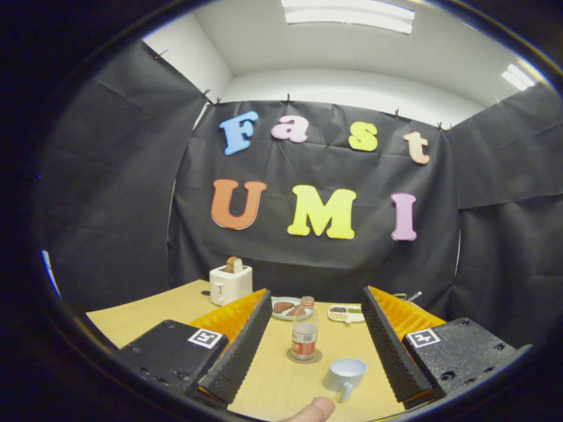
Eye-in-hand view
Quick one: depth of the round plate near (285, 308)? Answer: 685 mm
Could you figure out which of point (408, 191) and the small white tray near (346, 313) is farther away? Answer: Point (408, 191)
Tell me the distance between the small white tray near (346, 313) and the white toaster near (230, 283). Answer: 472 mm
the round coaster near (316, 357) further from lens than point (237, 142)
(yes/no) Answer: No
